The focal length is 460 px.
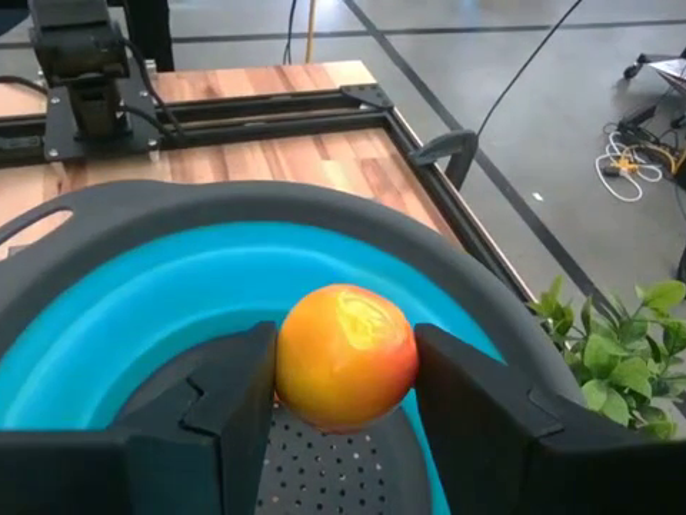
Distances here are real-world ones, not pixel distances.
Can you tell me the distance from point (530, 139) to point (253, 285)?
2.37m

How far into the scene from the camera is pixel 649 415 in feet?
0.94

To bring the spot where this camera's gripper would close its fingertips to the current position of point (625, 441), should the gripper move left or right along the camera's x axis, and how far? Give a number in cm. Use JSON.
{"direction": "right", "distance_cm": 3.3}

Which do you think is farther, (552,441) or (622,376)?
(622,376)

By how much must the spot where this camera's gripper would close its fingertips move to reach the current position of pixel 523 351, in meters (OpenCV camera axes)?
(0.062, 0.014, 0.059)

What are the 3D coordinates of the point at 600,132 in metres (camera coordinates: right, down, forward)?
(1.296, -0.632, 2.421)

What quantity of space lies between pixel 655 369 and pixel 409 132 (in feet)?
1.44

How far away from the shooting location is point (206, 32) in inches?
99.94

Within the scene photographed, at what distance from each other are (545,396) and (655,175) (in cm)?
261.4

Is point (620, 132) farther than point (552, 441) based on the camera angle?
Yes

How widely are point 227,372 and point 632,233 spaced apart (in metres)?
2.21

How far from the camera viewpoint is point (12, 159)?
0.49 m

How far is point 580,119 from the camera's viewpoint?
247.9 cm

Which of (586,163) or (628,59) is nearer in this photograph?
(586,163)

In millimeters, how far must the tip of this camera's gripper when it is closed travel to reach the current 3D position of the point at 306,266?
101

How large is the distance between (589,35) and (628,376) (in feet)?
12.01

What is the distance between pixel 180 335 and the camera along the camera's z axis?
0.660 ft

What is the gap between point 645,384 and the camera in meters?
0.26

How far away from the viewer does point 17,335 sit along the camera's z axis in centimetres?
14.6

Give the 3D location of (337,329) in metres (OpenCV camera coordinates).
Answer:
(-0.001, 0.015, 0.097)

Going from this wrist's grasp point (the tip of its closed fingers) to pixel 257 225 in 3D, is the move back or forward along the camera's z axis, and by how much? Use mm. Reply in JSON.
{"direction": "forward", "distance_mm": 90}

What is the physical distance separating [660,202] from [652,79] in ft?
3.89

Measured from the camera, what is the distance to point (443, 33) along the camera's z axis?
9.683ft

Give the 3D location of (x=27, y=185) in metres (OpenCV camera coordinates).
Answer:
(-0.346, -0.079, 0.480)

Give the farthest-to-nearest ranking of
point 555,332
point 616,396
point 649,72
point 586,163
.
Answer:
1. point 649,72
2. point 586,163
3. point 555,332
4. point 616,396

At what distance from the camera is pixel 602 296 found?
5.578 ft

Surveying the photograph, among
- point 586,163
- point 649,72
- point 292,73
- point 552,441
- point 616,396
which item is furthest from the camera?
point 649,72
